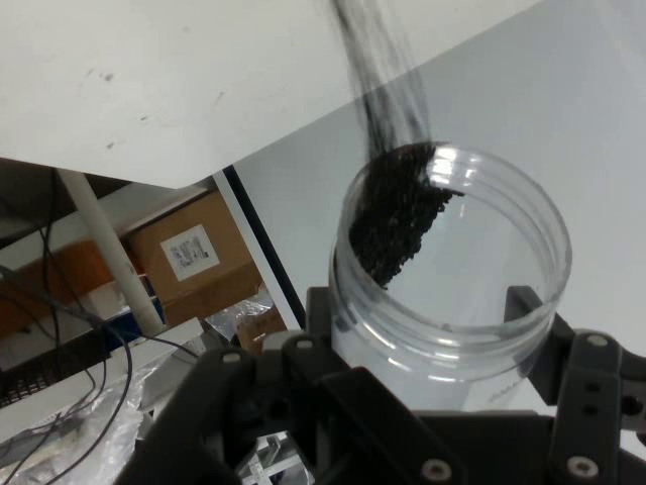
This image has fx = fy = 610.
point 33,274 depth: 46.0 inches
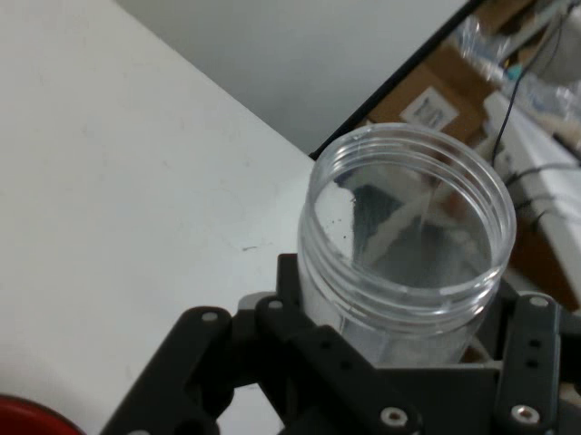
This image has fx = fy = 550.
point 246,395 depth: 18.4 inches
